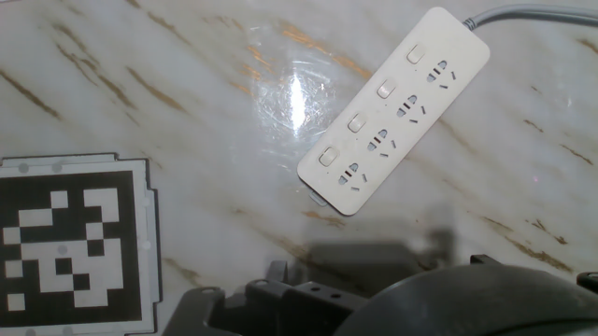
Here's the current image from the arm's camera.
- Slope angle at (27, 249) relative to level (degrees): 0 deg
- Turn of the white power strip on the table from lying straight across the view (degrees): 49 deg
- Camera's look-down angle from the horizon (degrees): 89 deg
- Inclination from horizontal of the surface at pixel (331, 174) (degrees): 1 deg
